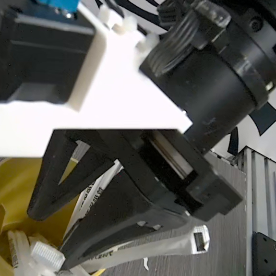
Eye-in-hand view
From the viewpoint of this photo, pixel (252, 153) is 0.747 m away.
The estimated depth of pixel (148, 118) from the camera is 0.136 m.
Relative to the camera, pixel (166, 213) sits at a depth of 0.152 m.
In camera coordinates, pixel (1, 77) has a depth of 0.083 m.
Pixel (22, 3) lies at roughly 0.087 m from the camera.
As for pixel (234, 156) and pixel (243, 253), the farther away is pixel (234, 156).
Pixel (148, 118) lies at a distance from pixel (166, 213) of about 0.044 m.
